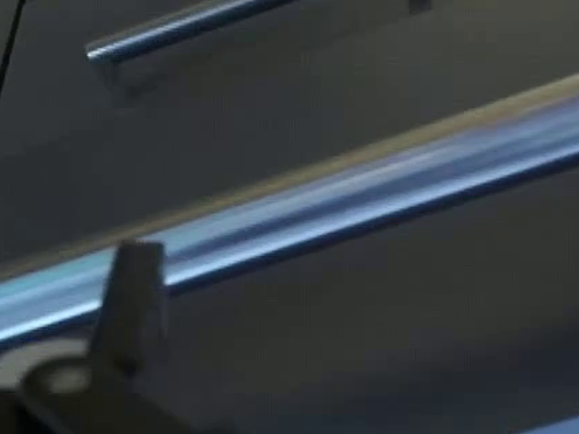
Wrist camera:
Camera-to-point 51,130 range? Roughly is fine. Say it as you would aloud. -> Fifty-two centimetres
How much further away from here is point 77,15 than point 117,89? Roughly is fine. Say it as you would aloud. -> Ten centimetres
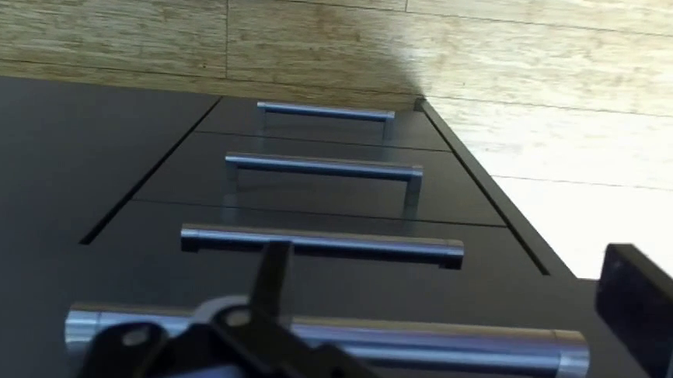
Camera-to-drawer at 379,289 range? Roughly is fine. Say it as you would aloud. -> Thirty-five centimetres
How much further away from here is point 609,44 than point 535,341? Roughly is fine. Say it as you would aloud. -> Eighty centimetres
